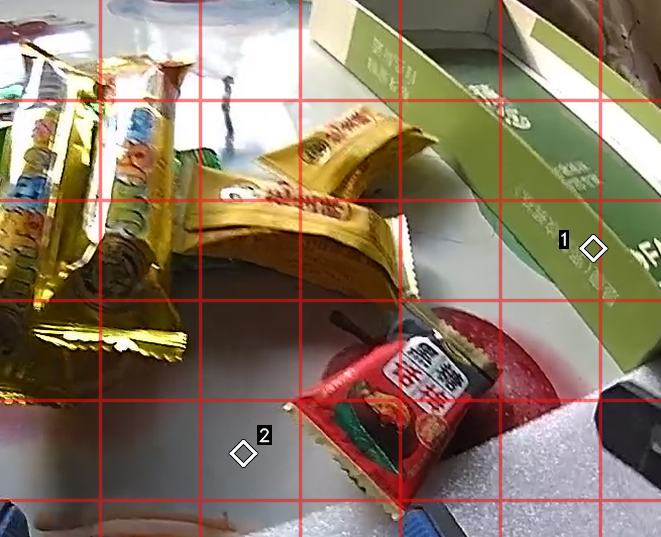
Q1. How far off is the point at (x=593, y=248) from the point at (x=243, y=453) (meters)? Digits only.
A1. 0.145

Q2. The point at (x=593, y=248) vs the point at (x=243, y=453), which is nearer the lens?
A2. point at (x=243, y=453)

